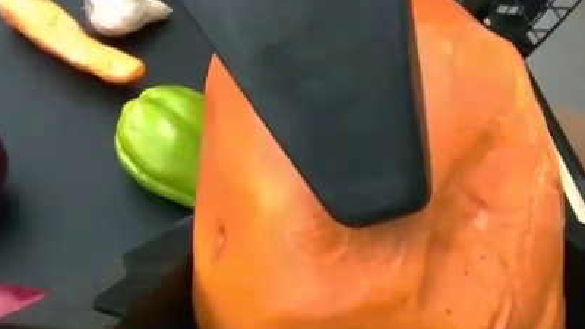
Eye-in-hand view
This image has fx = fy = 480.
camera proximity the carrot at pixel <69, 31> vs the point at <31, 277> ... point at <31, 277>
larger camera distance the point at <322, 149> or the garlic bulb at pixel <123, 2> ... garlic bulb at pixel <123, 2>
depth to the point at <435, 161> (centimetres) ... 7
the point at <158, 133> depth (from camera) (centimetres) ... 29
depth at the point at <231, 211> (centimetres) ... 7
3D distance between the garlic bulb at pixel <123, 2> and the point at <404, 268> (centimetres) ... 37
